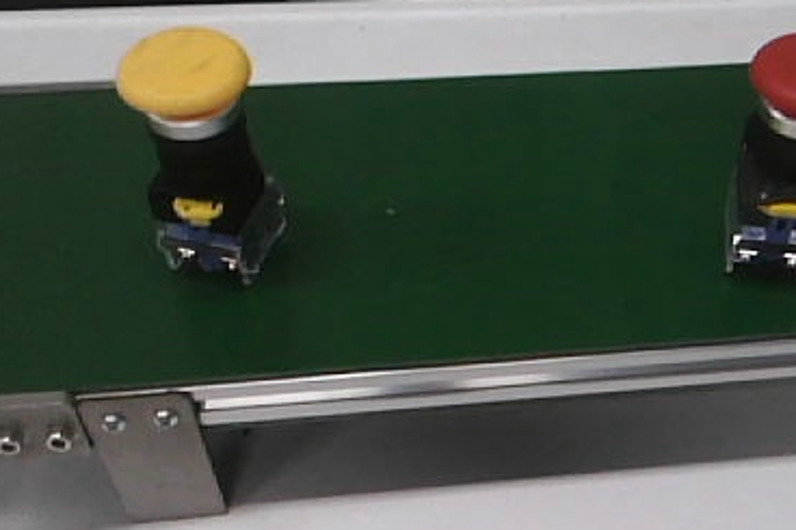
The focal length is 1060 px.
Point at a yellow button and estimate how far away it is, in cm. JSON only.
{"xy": [182, 74], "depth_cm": 30.7}
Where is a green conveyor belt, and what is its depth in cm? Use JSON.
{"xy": [485, 219], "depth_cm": 37.9}
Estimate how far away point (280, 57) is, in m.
0.541
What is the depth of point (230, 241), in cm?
33.7
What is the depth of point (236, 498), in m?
0.383
